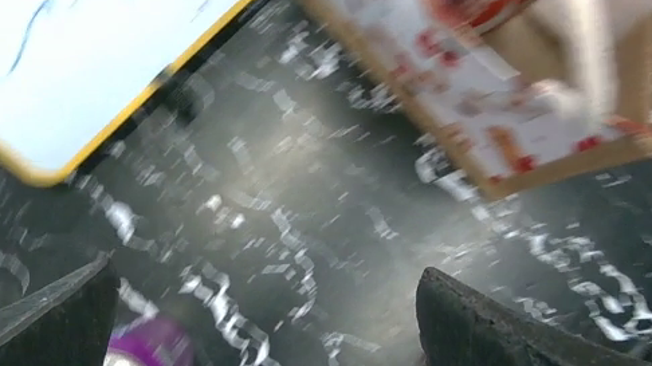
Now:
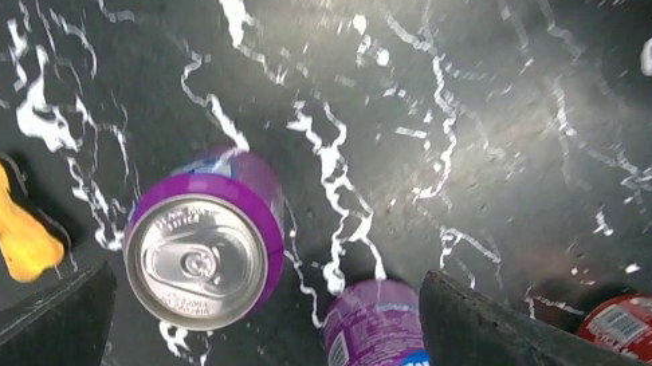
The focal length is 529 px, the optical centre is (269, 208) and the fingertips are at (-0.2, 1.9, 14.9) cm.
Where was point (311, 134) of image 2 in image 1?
[201, 289]
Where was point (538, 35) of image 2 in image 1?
[343, 176]
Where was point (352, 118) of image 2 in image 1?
[229, 269]
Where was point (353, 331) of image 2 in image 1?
out of view
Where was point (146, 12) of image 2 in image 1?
[59, 233]
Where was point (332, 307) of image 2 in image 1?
out of view
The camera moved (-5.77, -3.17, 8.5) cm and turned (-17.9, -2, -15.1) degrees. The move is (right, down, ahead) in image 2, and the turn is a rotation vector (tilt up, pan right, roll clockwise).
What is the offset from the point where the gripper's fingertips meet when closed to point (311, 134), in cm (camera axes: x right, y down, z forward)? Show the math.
Same point in image 1: (201, 289)
Lens distortion: small
With the camera's turn undone = (201, 289) rotated by (17.9, 2, 15.1) degrees = (222, 106)
Shift in x = 222 - 311 = -89 px
Pixels from centre = 222 - 269 = -47 px
Depth = (focal length × move right - pixels from centre × move ahead) / shift = (529 × (-5.77) - (-47) × 8.5) / (-89) = (-3052.33 - (-399.5)) / (-89) = -2652.83 / (-89) = 29.8 cm
Right of the camera = (x - centre x) × depth / focal length = (311 - 269) × 29.8 / 529 = 2.4 cm
Down from the camera = (y - centre y) × depth / focal length = (134 - 208) × 29.8 / 529 = -4.2 cm
From the fingertips = (right, down, depth) - fingertips = (2.4, -4.2, 29.8) - (-0.2, 1.9, 14.9) = (2.6, -6.1, 14.9) cm
Would the fingertips close on that exact spot? no
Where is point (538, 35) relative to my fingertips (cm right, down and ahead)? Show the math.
Same point in image 1: (343, 176)
Lens distortion: small
With the camera's turn undone = (343, 176) rotated by (17.9, 2, 15.1) degrees = (396, 28)
Shift in x = 396 - 538 = -142 px
Pixels from centre = 396 - 269 = 127 px
Depth = (focal length × move right - pixels from centre × move ahead) / shift = (529 × (-5.77) - 127 × 8.5) / (-142) = (-3052.33 - 1079.5) / (-142) = -4131.83 / (-142) = 29.1 cm
Right of the camera ≈ 15.0 cm
Down from the camera ≈ -9.7 cm
From the fingertips = (right, down, depth) - fingertips = (15.0, -9.7, 29.1) - (-0.2, 1.9, 14.9) = (15.2, -11.6, 14.2) cm
Would the fingertips close on that exact spot? no
